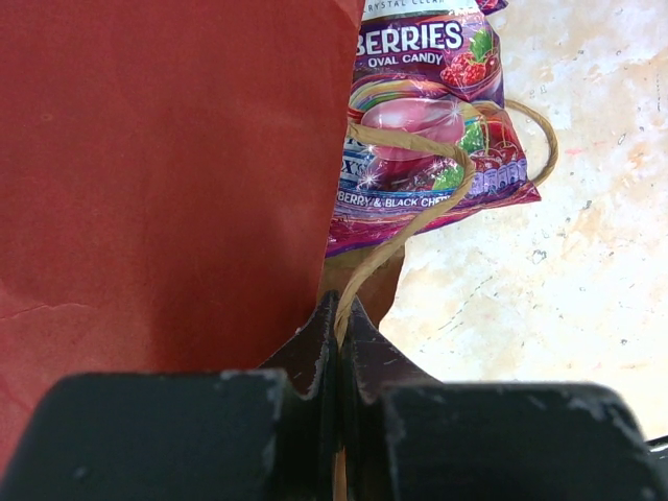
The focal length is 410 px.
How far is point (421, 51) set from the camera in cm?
18.8

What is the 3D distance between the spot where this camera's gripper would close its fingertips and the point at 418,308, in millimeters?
130

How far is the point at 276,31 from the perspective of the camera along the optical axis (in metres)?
0.12

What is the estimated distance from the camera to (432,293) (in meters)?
0.27

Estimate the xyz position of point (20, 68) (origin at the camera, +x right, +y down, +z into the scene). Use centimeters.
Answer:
(-7.4, -4.2, 9.3)

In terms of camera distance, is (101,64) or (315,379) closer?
(315,379)

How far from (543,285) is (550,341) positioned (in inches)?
1.63

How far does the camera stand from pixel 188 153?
0.11 meters

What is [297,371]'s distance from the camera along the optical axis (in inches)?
3.31

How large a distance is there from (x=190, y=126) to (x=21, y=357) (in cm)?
7.2

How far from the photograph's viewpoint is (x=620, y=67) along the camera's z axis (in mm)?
237

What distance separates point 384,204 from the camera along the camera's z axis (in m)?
0.21

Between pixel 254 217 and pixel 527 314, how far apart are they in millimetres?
217

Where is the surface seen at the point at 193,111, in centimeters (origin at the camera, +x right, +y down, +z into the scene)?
(-4.0, -3.8, 11.1)

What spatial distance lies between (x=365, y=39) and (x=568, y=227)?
0.17 metres

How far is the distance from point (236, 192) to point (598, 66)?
23.5 cm

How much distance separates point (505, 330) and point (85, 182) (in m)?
0.26

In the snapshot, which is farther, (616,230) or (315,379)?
(616,230)

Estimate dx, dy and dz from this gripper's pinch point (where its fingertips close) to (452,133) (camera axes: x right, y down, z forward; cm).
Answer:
(5.5, -7.7, 5.1)

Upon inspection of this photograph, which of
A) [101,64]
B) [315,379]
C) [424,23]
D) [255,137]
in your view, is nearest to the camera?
[315,379]

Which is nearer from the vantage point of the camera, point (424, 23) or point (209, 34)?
point (209, 34)

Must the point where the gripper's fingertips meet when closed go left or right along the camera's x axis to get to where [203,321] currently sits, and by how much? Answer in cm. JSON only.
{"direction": "left", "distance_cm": 4.1}

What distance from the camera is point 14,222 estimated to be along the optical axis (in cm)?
9.5

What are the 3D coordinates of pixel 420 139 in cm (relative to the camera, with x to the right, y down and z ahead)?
(4.0, -5.5, 20.0)

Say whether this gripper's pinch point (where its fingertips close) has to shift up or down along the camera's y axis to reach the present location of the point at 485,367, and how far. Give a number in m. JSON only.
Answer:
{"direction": "down", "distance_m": 0.061}

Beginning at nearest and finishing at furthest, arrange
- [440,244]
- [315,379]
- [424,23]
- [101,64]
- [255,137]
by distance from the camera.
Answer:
[315,379]
[101,64]
[255,137]
[424,23]
[440,244]

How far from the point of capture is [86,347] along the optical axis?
0.342 feet
